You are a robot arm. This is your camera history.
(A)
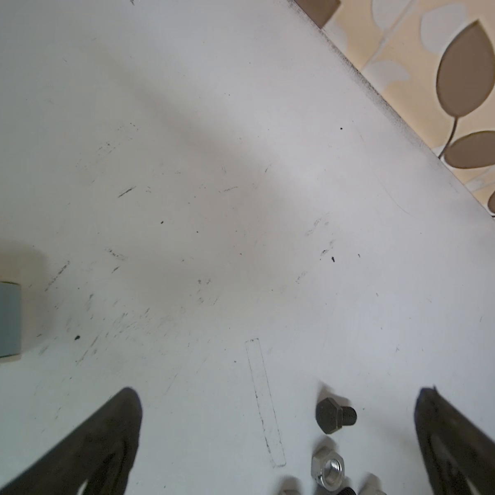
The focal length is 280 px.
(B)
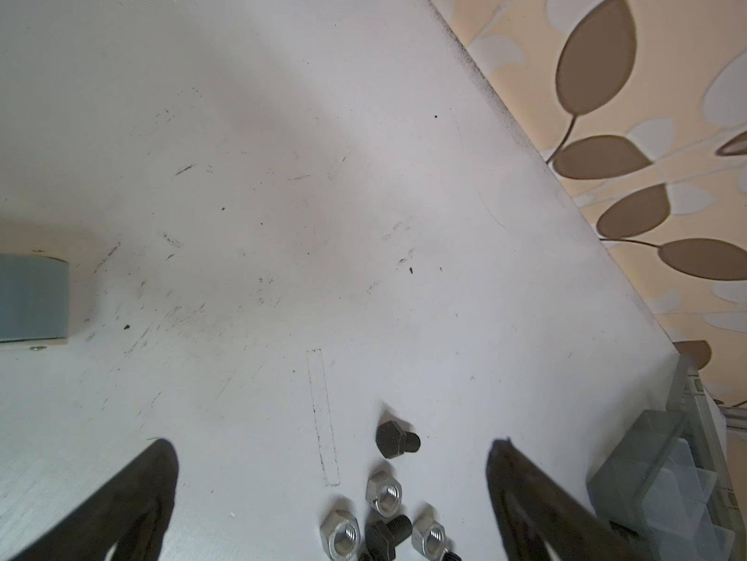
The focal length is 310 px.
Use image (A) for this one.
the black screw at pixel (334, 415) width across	0.031m
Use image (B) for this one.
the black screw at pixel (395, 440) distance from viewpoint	0.230m
